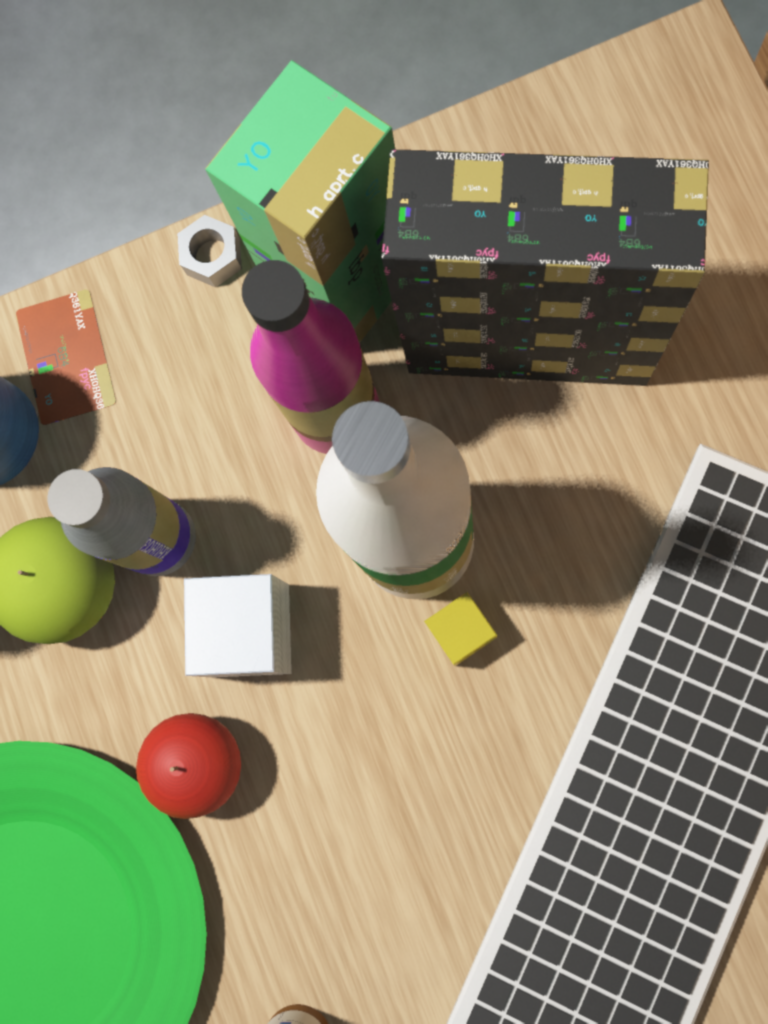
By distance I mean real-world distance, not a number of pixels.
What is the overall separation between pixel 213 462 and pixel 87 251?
1035 millimetres

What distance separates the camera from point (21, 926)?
72.5 centimetres

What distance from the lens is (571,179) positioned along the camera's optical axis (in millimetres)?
562

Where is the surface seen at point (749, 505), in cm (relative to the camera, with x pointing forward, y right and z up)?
(71.6, 22.9, 0.4)

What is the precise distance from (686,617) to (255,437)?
0.302m

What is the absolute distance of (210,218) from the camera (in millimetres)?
773

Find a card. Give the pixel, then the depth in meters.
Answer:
[65, 357], 0.787 meters

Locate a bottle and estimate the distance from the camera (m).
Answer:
(304, 353), 0.589 m

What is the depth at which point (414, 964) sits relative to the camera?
27.75 inches

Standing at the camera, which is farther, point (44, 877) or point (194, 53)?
point (194, 53)

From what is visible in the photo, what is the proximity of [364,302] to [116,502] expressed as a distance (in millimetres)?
208

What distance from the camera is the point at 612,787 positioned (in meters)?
0.695

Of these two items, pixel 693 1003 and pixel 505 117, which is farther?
pixel 505 117

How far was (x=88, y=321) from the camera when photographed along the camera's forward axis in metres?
0.790

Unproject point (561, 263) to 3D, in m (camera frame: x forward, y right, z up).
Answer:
(0.555, 0.086, 0.121)

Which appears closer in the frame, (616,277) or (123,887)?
(616,277)

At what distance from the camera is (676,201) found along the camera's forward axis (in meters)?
0.555

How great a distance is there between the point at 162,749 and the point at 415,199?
35.1cm

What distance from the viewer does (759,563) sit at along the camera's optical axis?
709 millimetres
